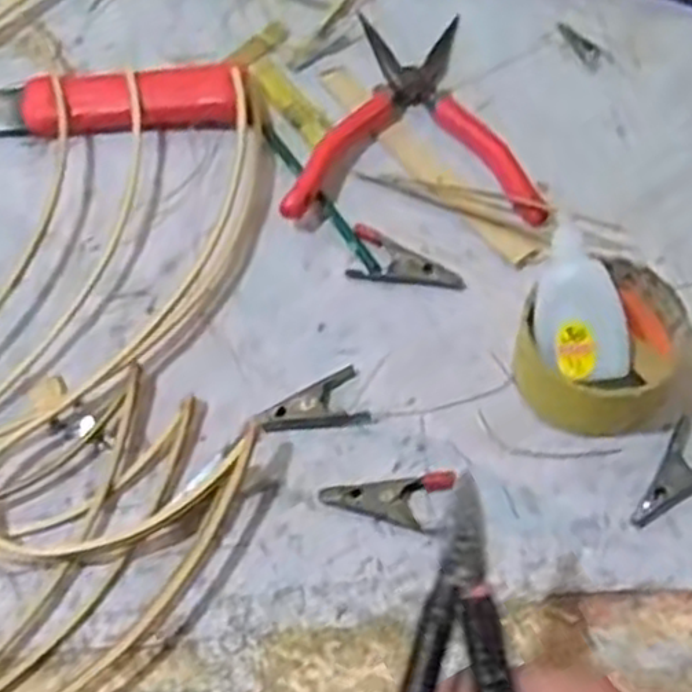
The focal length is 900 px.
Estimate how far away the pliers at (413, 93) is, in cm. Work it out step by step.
Edges: (280, 208), (548, 210)
Actual size across the view ~ 16.2 cm
Apparent size = sqrt((548 - 280)**2 + (210 - 208)**2) = 268 px
Distance from the camera = focal length * actual size / apparent size = 900 * 16.2 / 268 = 54.4 cm
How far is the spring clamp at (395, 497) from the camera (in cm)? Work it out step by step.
Edges: (318, 500), (457, 479)
Actual size across the view ~ 7.0 cm
Apparent size = sqrt((457 - 318)**2 + (500 - 479)**2) = 141 px
Distance from the camera = focal length * actual size / apparent size = 900 * 7.0 / 141 = 44.7 cm
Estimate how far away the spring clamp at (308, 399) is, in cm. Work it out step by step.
Edges: (254, 420), (371, 417)
Actual size across the view ~ 6.2 cm
Apparent size = sqrt((371 - 254)**2 + (420 - 417)**2) = 117 px
Distance from the camera = focal length * actual size / apparent size = 900 * 6.2 / 117 = 47.7 cm
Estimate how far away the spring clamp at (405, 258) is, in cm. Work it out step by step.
Edges: (349, 268), (464, 288)
Actual size across the view ~ 6.5 cm
Apparent size = sqrt((464 - 349)**2 + (288 - 268)**2) = 117 px
Distance from the camera = focal length * actual size / apparent size = 900 * 6.5 / 117 = 50.0 cm
